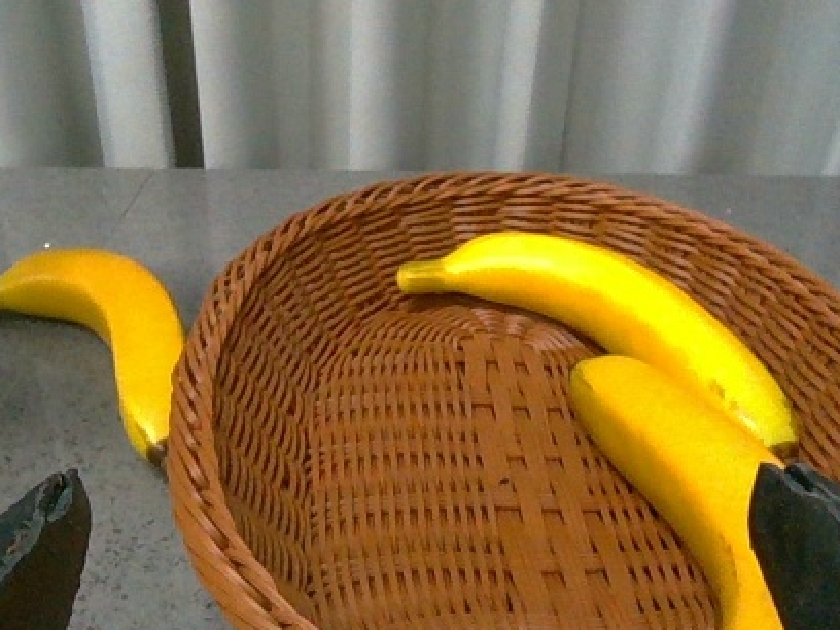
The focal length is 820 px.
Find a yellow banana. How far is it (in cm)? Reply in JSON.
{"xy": [585, 285], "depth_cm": 38.4}
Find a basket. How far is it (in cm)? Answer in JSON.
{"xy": [402, 519], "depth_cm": 29.9}
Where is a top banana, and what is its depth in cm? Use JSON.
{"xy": [106, 293], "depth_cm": 39.7}
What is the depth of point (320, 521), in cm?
29.8
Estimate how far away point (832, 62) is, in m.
0.611
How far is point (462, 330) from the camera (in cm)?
40.9
